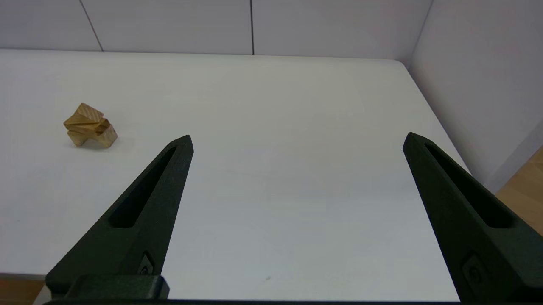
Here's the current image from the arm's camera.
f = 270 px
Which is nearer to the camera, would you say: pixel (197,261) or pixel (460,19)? Pixel (197,261)
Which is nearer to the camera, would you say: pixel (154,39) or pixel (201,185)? Pixel (201,185)
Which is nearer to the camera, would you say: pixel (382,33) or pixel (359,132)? Pixel (359,132)
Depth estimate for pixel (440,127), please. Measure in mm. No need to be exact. 474 millimetres
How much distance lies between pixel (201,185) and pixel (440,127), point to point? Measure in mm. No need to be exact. 411 millimetres
